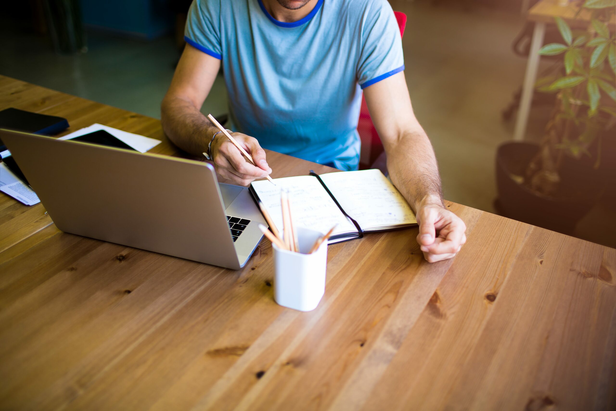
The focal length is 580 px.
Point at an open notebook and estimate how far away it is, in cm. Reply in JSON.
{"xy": [337, 203], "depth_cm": 95.5}
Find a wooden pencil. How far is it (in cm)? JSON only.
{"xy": [236, 143], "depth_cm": 92.3}
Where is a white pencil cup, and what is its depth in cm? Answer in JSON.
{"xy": [300, 273], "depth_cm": 74.0}
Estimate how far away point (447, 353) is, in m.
0.735
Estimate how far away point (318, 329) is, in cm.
75.8
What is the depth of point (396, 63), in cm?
115.2
